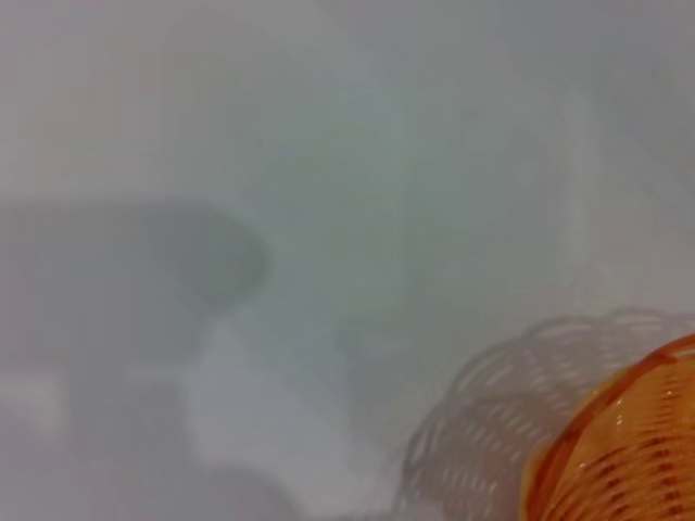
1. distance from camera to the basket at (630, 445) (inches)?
8.4in.
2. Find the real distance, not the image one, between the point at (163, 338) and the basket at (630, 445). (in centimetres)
15.1cm.
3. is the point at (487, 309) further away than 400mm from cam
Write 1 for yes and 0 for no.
0
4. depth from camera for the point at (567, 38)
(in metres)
0.261m.
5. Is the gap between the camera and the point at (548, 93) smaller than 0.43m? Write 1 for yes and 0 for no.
1
